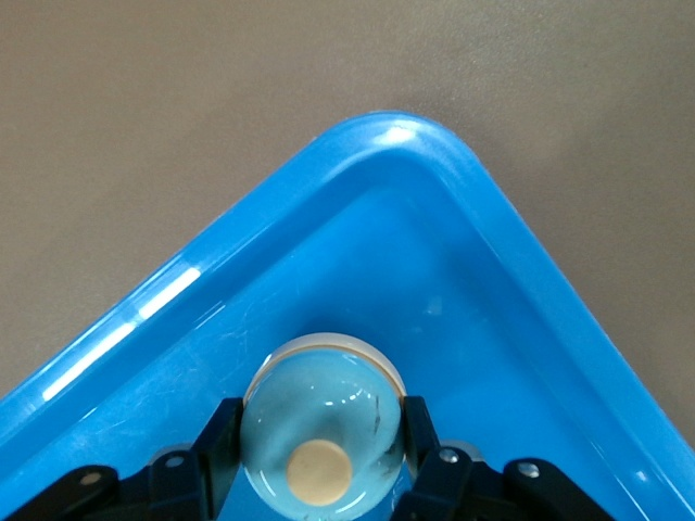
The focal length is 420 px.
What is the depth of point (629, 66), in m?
0.16
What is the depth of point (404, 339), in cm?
17.9
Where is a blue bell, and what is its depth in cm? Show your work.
Pixel: (323, 432)
Edge pixels: (241, 426), (400, 426)
Span in pixels = 400 − 241 = 159 px
True span ≈ 5.2 cm
Depth = focal length × true span / span in pixels = 420 × 5.2 / 159 = 13.7 cm
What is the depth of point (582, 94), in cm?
16.5
